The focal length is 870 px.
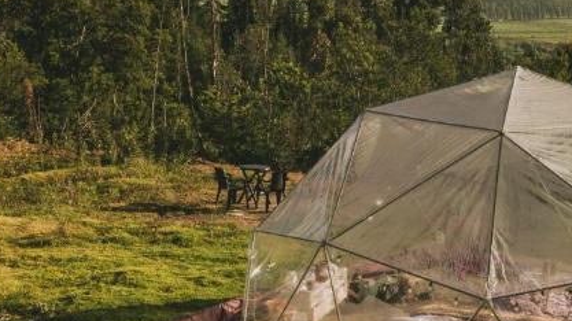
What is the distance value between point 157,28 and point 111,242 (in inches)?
1487

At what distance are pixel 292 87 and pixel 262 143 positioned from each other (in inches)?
203

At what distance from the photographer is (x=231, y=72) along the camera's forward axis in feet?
165

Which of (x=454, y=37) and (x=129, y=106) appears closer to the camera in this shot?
(x=129, y=106)

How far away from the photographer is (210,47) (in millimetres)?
55811

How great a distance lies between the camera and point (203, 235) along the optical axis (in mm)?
17918

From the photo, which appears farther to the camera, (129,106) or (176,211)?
(129,106)

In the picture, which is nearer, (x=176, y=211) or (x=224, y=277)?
(x=224, y=277)

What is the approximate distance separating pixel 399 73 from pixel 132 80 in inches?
541

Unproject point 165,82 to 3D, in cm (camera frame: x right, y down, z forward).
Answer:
(-611, -403, 4676)

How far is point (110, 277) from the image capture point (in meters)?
14.7

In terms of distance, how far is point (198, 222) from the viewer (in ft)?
62.7

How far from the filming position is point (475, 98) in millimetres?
10486

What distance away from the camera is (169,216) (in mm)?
19815

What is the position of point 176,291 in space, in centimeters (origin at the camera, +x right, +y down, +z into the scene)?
(-167, 204, 1404)

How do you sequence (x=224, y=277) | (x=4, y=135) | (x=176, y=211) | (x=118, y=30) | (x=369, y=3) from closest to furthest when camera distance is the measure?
(x=224, y=277), (x=176, y=211), (x=4, y=135), (x=118, y=30), (x=369, y=3)

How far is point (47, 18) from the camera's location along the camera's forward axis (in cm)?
4540

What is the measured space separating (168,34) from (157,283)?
35484 mm

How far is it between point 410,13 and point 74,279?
136 ft

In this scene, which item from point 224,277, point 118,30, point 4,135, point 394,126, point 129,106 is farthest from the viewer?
point 118,30

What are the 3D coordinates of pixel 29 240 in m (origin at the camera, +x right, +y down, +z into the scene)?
(-4.75, 1.51, 17.37)

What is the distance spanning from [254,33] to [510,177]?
1952 inches

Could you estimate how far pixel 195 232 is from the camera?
59.2 feet
